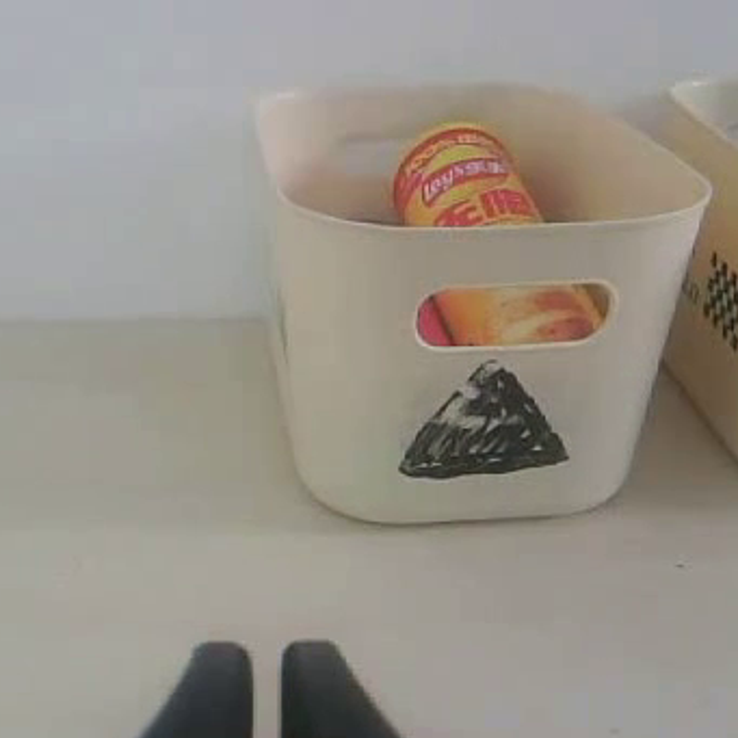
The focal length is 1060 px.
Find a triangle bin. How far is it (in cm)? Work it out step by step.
Pixel: (343, 414)
Opposite edges: (276, 309), (677, 297)
Size in the image = √((677 - 276)² + (309 - 297)²) = 401 px
Real size ≈ 16.8 cm
Depth = focal length × real size / size in the image = 1060 × 16.8 / 401 = 44.4 cm
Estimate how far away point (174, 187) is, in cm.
66.1
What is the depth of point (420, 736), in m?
0.376
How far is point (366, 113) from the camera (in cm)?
62.3
